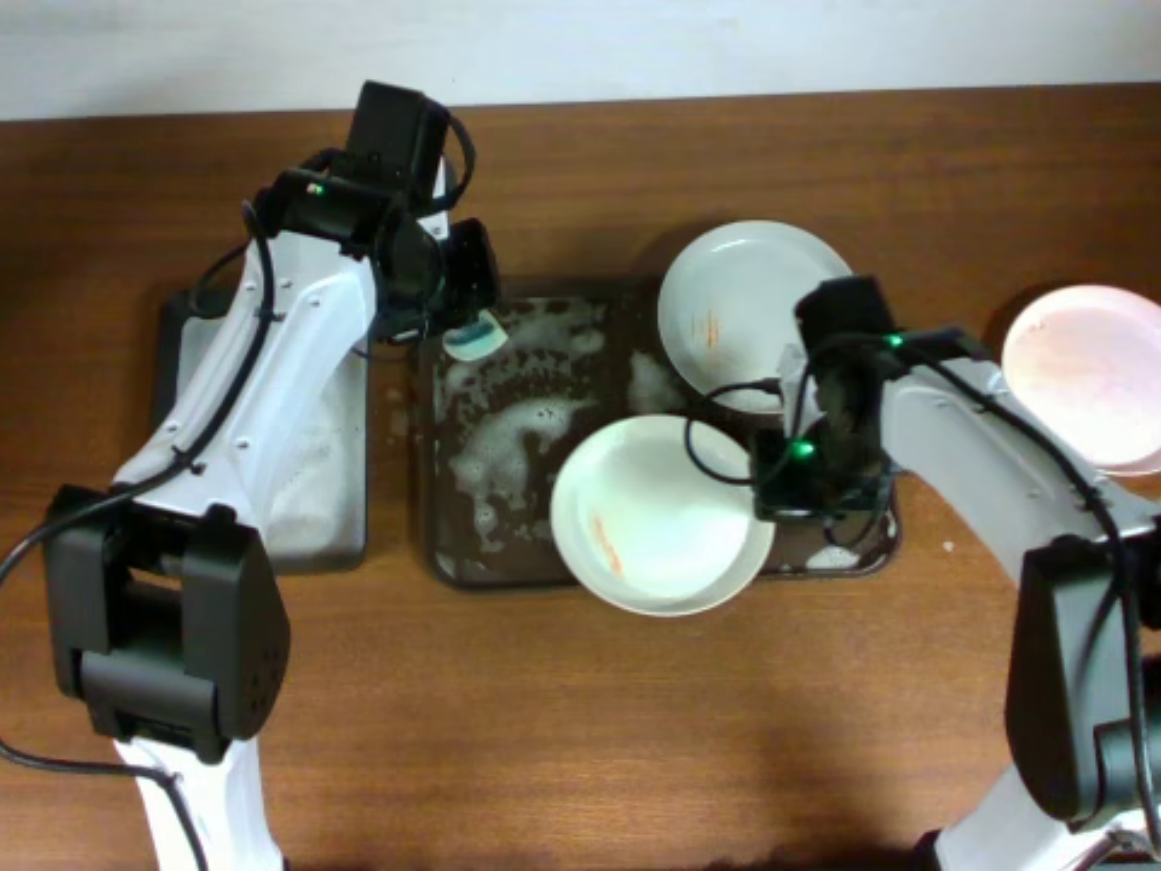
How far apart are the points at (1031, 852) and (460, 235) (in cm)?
51.6
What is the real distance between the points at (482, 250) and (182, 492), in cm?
34.1
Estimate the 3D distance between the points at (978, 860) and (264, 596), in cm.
43.7
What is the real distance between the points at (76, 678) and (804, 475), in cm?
50.2
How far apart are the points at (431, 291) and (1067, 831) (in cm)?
48.3
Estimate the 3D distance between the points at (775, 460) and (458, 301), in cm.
26.0
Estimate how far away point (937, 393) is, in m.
0.61
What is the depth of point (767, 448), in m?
0.82
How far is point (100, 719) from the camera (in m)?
0.53
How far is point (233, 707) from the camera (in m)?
0.50
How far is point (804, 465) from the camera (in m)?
0.80
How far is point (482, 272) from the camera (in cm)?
77.0
